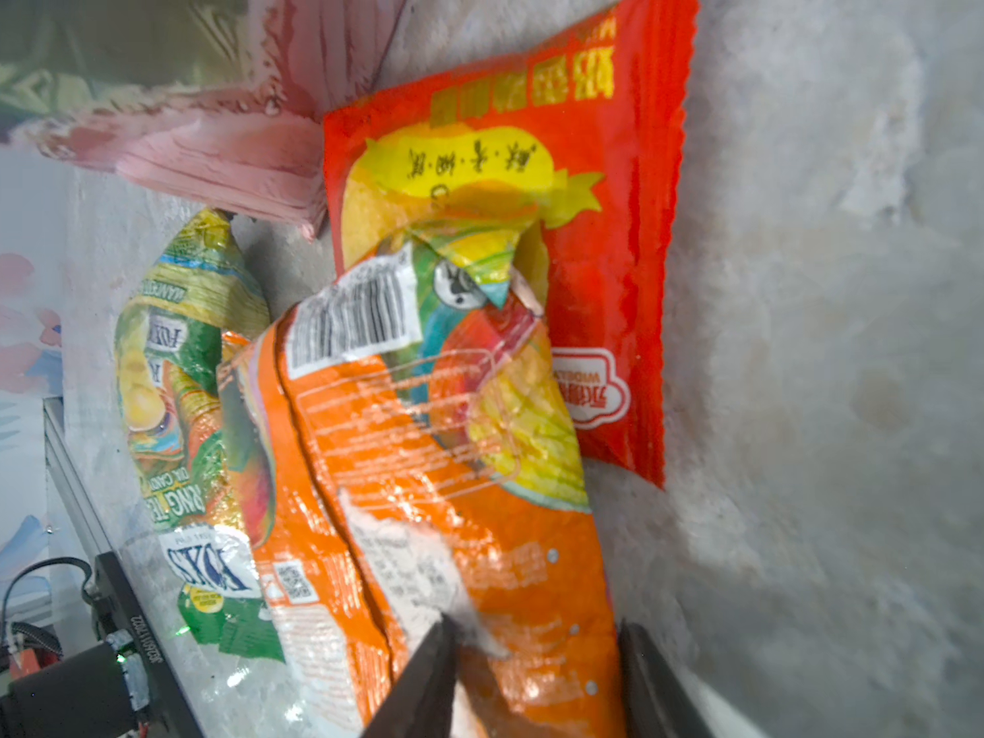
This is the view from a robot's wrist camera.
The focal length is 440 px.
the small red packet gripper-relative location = right 0.4 cm / up 9.1 cm / forward 3.5 cm
